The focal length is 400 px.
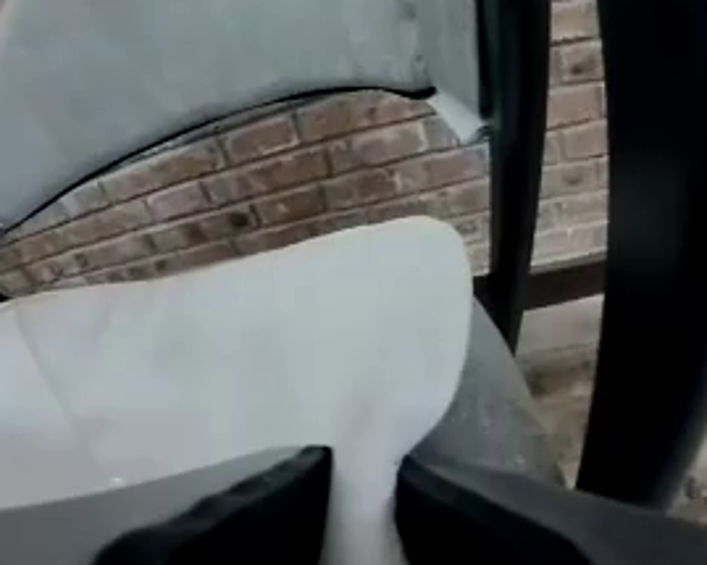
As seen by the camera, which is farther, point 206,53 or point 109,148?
point 109,148

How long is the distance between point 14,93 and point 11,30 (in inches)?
2.44

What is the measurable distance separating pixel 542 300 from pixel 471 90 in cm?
63.1

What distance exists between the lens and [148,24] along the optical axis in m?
0.28

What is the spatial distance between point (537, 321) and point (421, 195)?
0.34 m

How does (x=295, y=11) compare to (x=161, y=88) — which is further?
(x=161, y=88)

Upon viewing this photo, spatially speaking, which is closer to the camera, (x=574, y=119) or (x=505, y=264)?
(x=505, y=264)

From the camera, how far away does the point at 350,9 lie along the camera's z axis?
0.717ft

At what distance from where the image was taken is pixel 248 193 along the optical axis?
607 millimetres

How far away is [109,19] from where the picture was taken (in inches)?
10.73

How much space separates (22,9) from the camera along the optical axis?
9.88 inches

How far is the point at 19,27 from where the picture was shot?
256 millimetres

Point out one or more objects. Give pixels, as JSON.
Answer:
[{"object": "fabric", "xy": [206, 353]}]

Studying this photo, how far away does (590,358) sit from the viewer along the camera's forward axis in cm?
64.8

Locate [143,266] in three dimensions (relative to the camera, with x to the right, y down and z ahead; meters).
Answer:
(-0.411, -0.027, 0.720)

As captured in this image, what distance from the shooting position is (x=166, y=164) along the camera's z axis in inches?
22.66

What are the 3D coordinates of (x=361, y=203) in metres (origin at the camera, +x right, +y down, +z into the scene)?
(0.013, -0.123, 0.610)

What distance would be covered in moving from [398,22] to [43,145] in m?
0.34
